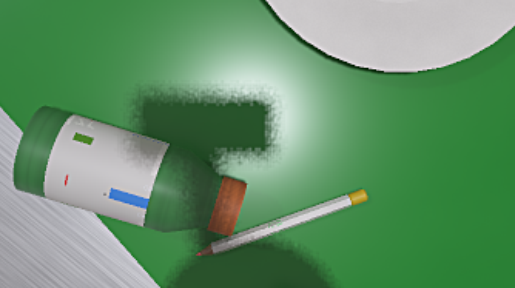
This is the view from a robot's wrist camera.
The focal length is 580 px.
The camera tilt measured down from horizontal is 87 degrees.
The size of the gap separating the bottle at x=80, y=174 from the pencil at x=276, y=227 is 0.4 inches.
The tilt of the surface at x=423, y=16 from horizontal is 24 degrees.
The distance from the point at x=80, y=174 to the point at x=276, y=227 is 4.3 inches.
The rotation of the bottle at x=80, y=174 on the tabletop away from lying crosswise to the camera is 18 degrees.
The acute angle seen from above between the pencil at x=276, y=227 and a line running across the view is 19 degrees.
